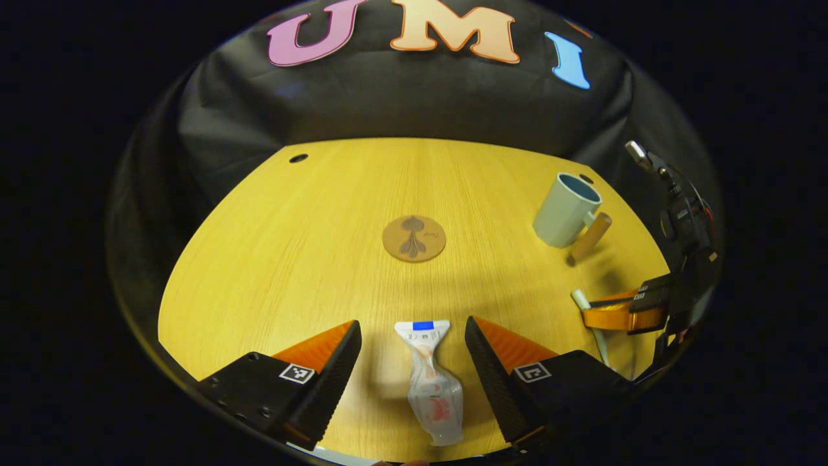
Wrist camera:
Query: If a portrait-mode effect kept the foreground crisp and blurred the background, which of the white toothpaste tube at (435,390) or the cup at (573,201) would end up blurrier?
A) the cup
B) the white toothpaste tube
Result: A
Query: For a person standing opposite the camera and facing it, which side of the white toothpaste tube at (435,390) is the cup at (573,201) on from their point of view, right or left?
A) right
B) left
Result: B
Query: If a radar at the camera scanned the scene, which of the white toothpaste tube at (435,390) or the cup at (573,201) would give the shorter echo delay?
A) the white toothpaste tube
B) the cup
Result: A
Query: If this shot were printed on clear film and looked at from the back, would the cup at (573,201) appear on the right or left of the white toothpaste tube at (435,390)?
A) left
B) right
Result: A
